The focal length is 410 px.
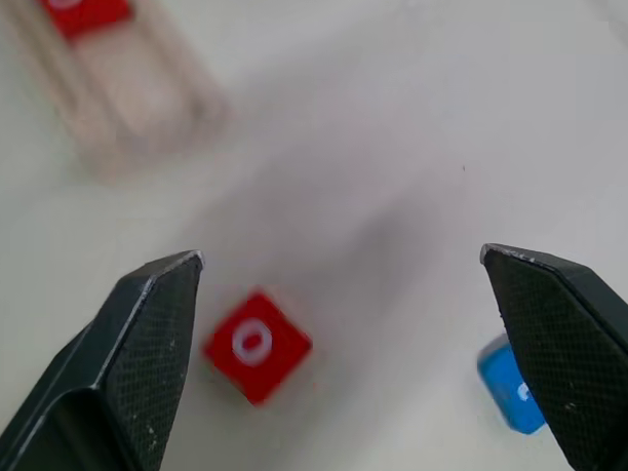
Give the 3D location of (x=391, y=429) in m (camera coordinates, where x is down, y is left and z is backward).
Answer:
(0.071, -0.028, -0.147)

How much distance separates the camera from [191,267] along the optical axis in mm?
95

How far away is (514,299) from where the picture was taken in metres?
0.088

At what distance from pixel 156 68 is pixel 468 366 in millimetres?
175

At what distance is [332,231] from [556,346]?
101 millimetres

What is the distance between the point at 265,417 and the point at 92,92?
139mm

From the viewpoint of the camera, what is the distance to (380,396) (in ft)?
0.489

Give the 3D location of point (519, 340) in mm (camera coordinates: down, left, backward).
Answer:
(23, -45, -88)

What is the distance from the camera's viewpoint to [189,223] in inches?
6.06

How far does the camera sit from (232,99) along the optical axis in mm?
171

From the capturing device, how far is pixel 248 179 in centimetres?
16.4

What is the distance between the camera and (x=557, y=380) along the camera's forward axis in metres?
0.074

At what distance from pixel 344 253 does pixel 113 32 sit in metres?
0.133

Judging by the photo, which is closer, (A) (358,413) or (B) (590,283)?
(B) (590,283)

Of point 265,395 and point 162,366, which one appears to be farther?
point 265,395

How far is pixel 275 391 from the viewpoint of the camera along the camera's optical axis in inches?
5.48

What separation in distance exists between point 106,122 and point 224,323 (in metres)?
0.092

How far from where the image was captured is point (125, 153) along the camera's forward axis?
0.508 feet

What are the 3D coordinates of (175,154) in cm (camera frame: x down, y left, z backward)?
(-3.2, 5.5, -15.9)

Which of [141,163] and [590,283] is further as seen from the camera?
[141,163]

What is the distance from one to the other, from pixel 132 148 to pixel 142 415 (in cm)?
11.9
